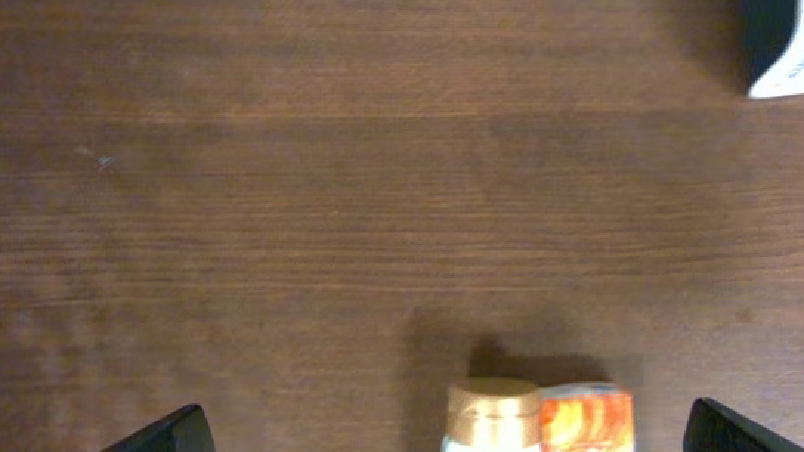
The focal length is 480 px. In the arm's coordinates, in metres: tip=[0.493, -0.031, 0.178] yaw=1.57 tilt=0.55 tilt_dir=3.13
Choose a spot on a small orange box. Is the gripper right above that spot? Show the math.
Small orange box: at (587, 418)
Where the gripper would land: (448, 349)
Offset right in the image ≈ 0.073 m
Offset up in the image ≈ -0.034 m
Image right, in the arm's axes = (cos(yaw), sin(yaw)) = (cos(1.57), sin(1.57)) = (0.001, 1.000)
Image up, in the arm's axes = (-sin(yaw), cos(yaw)) = (-1.000, 0.001)
Move = offset right * image right + offset up * image up = 0.073 * (0.001, 1.000) + (-0.034) * (-1.000, 0.001) = (0.034, 0.073) m
Goal = tip + move = (0.493, -0.031) + (0.034, 0.073) = (0.527, 0.042) m
Length of the move = sqrt(0.034^2 + 0.073^2) = 0.081 m
Lined up (within 0.02 m)? 0.081 >= 0.02, so no
